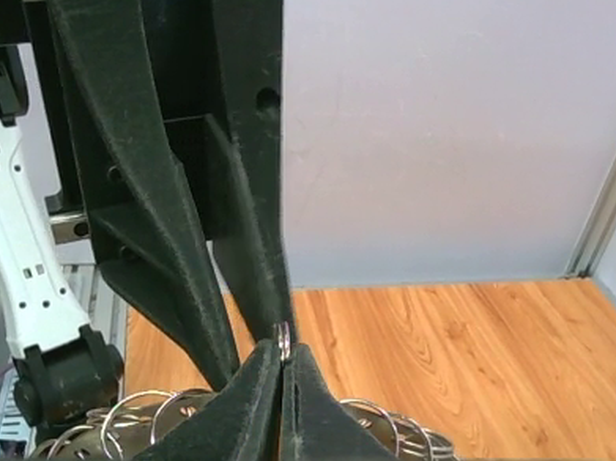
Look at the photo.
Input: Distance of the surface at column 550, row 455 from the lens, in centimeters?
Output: Estimated at 66.2 centimeters.
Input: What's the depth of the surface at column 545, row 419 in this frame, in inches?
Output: I'd say 27.8 inches.
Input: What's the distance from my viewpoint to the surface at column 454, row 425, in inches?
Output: Its depth is about 27.0 inches.
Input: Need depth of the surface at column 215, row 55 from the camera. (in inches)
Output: 6.7 inches, roughly.
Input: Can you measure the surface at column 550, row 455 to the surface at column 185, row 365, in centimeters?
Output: Best guess: 43.0 centimeters.
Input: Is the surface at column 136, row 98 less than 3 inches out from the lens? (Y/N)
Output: N
